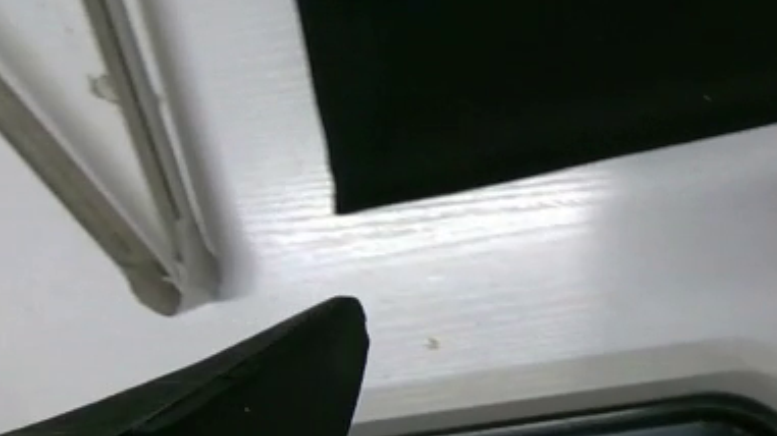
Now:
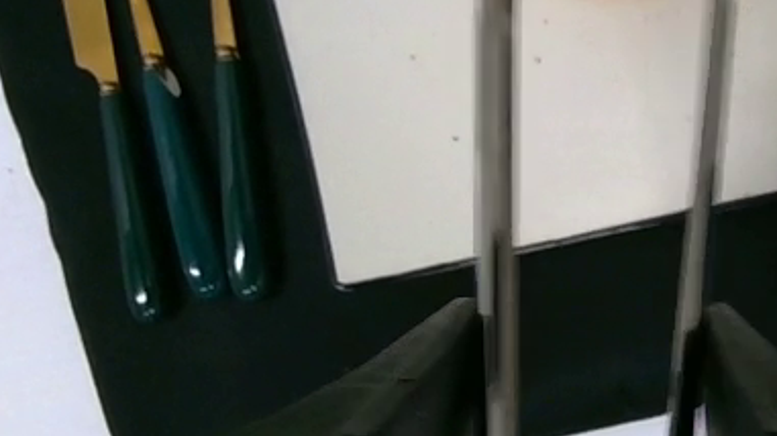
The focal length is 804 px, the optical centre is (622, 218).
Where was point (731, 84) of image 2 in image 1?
out of view
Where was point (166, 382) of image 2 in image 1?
[387, 54]
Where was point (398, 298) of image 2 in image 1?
out of view
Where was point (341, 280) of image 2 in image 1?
out of view
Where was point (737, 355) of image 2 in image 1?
on the gripper
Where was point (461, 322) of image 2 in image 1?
on the gripper
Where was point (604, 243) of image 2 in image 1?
out of view
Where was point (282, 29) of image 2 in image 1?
out of view
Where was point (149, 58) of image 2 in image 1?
out of view
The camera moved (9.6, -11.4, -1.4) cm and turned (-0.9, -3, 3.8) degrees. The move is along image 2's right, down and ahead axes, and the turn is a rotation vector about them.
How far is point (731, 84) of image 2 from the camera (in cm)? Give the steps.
In image 1: out of view, so can't triangulate
Depth: about 23.2 cm
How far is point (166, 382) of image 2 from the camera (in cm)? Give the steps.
In image 1: (387, 54)
Lens distortion: small
With the camera's turn undone = (387, 54) rotated by (0.9, 3, -3.8) degrees = (421, 58)
Disparity in y = 58 - 382 = -324 px
Pixels from centre = 58 - 218 = -160 px
Depth = (focal length * move down - pixels from centre * move ahead) / disparity = (804 * (-11.4) - (-160) * (-1.4)) / (-324) = (-9165.6 - 224) / (-324) = -9389.6 / (-324) = 29.0 cm
